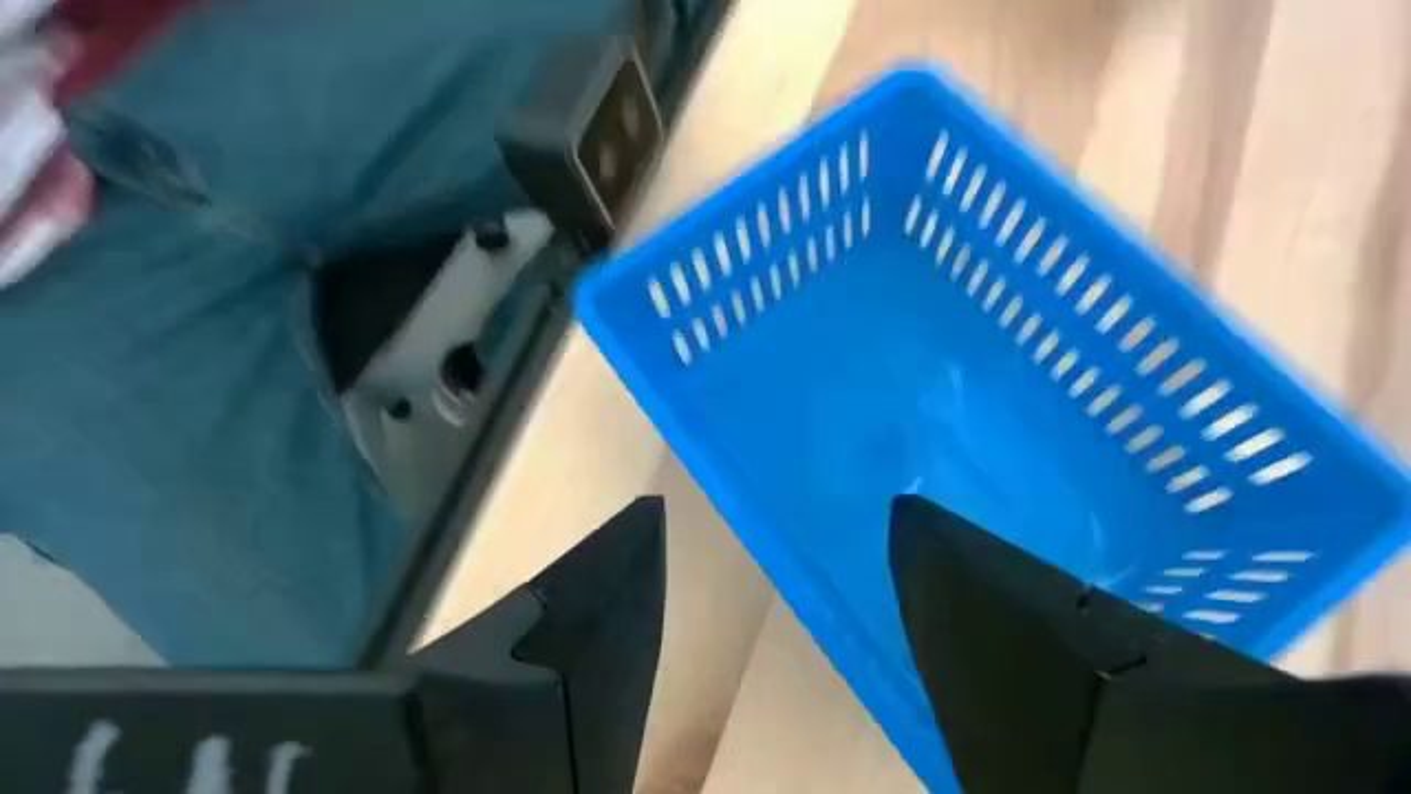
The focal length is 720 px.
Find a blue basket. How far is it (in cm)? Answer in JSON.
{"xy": [894, 329], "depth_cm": 22.1}
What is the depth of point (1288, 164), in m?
0.227
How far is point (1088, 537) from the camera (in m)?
0.194
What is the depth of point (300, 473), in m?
0.431
